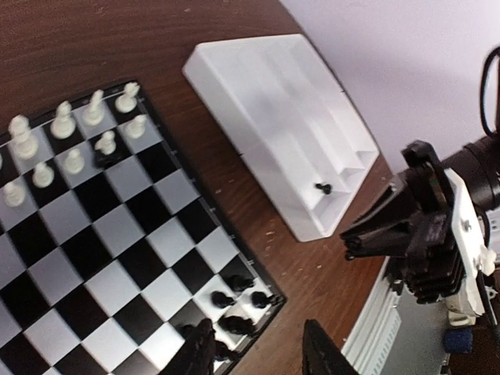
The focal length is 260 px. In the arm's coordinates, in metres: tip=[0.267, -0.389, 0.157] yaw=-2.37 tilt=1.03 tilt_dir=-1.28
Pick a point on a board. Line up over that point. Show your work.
Board: at (117, 253)
Where the gripper would land: (162, 315)
Gap right in the image ~ -0.042 m
Gap up in the image ~ 0.043 m
Image right, in the arm's axes = (cos(yaw), sin(yaw)) = (cos(-2.37), sin(-2.37)) = (-0.717, -0.697)
Image up, in the arm's axes = (-sin(yaw), cos(yaw)) = (0.697, -0.717)
Move = gap right * image right + gap up * image up = -0.042 * (-0.717, -0.697) + 0.043 * (0.697, -0.717) = (0.060, -0.002) m
Goal = tip + move = (0.267, -0.389) + (0.060, -0.002) = (0.327, -0.391) m
Distance to move = sqrt(0.060**2 + (-0.002)**2) = 0.060 m
Lined up already (within 0.02 m)? 0.060 >= 0.02, so no
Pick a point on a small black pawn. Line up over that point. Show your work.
Small black pawn: at (237, 281)
Where the gripper would land: (162, 315)
Gap right in the image ~ 0.067 m
Gap up in the image ~ 0.036 m
Image right, in the arm's axes = (cos(yaw), sin(yaw)) = (cos(-2.37), sin(-2.37)) = (-0.717, -0.697)
Image up, in the arm's axes = (-sin(yaw), cos(yaw)) = (0.697, -0.717)
Move = gap right * image right + gap up * image up = 0.067 * (-0.717, -0.697) + 0.036 * (0.697, -0.717) = (-0.023, -0.073) m
Goal = tip + move = (0.267, -0.389) + (-0.023, -0.073) = (0.244, -0.462) m
Distance to move = sqrt((-0.023)**2 + (-0.073)**2) = 0.077 m
Lined up already (within 0.02 m)? 0.077 >= 0.02, so no
